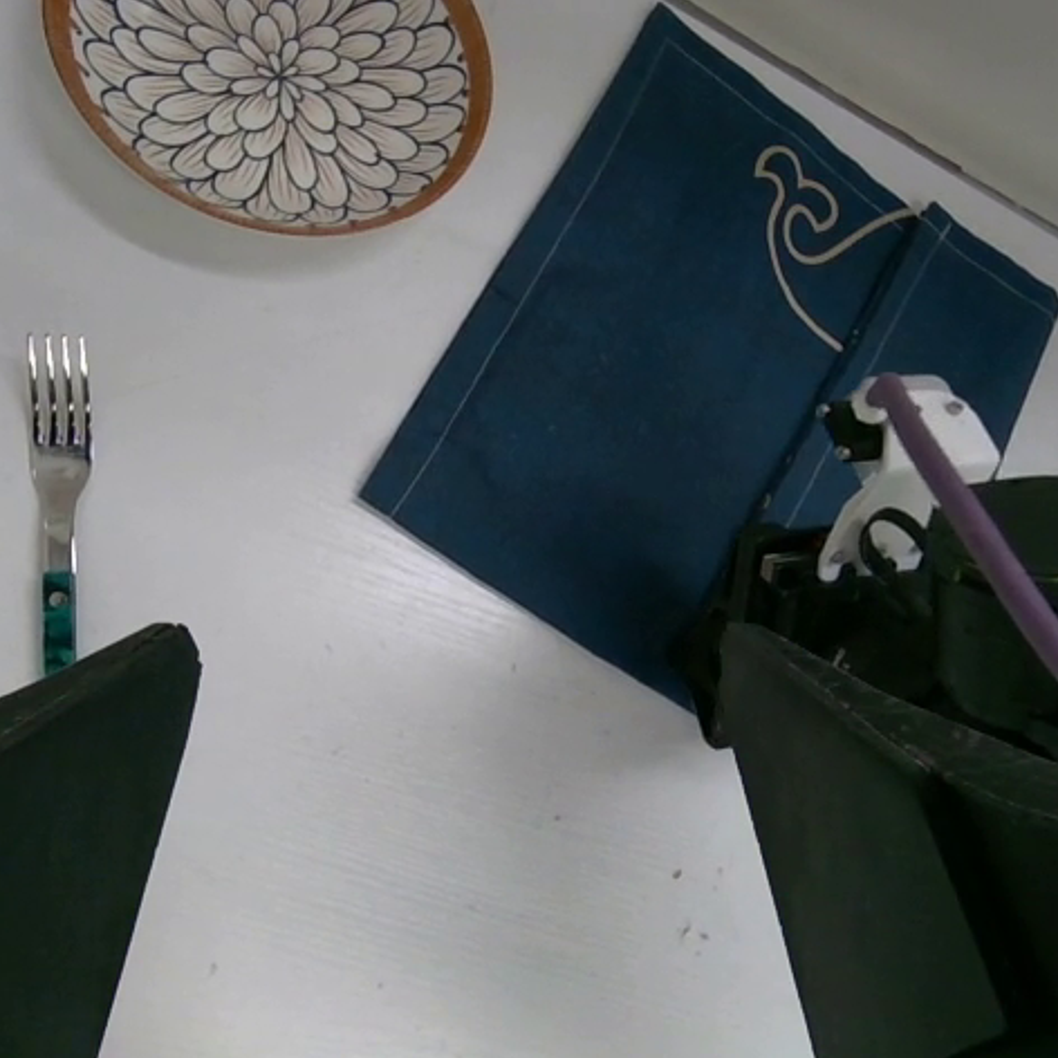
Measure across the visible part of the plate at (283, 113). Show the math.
Real size ≈ 18.7 cm
Edge pixels: (84, 115), (487, 115)
Apparent size = 487 − 84 = 403 px
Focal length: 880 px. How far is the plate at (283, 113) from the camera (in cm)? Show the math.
Depth = focal length × real size / apparent size = 880 × 18.7 / 403 = 40.8 cm
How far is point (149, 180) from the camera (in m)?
0.376
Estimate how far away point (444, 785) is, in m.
0.402
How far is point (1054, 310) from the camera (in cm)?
59.5
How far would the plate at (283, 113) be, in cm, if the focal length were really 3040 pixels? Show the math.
Depth = focal length × real size / apparent size = 3040 × 18.7 / 403 = 141.1 cm
